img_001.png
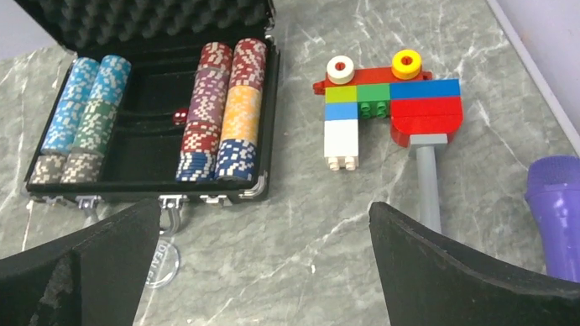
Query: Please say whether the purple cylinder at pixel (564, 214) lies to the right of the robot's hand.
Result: Yes
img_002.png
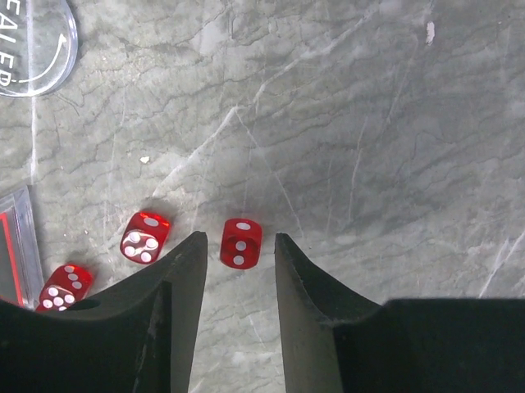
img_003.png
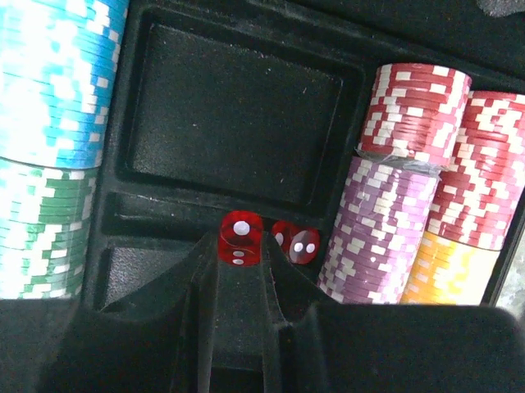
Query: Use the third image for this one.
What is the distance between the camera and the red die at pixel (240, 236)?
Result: 0.132 m, roughly.
